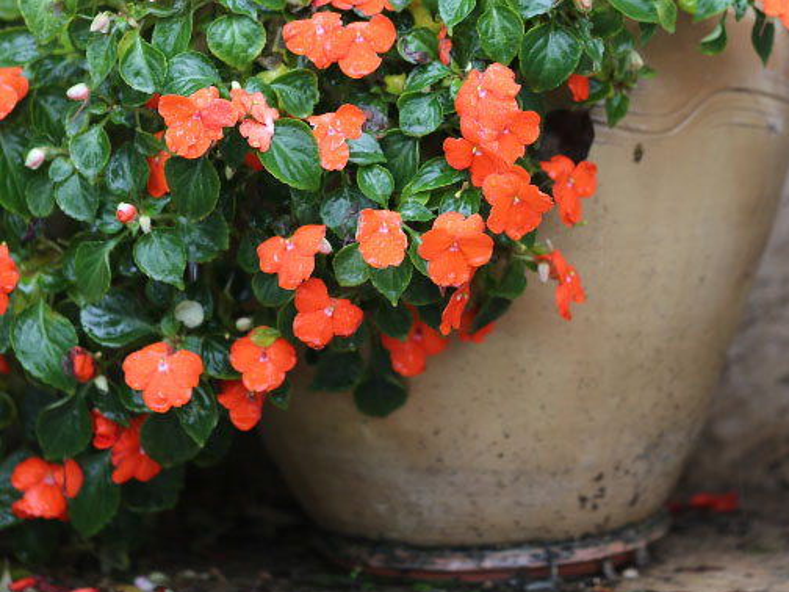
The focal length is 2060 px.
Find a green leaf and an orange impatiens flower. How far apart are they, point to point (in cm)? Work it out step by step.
Green leaf: pixel (44, 345), depth ≈ 108.5 cm
Orange impatiens flower: pixel (163, 375), depth ≈ 105.9 cm
Gap across the image ≈ 6.7 cm
Depth gap = 108.5 - 105.9 = 2.6 cm
Straight-line distance = sqrt(gap across the image^2 + depth gap^2) = sqrt(6.7^2 + 2.6^2) = 7.2 cm
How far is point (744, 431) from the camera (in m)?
1.497
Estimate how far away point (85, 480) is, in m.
1.137
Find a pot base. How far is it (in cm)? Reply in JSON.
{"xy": [495, 555], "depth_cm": 121.3}
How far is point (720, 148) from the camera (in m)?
1.189
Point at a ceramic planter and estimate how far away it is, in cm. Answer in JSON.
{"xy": [587, 378], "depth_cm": 118.3}
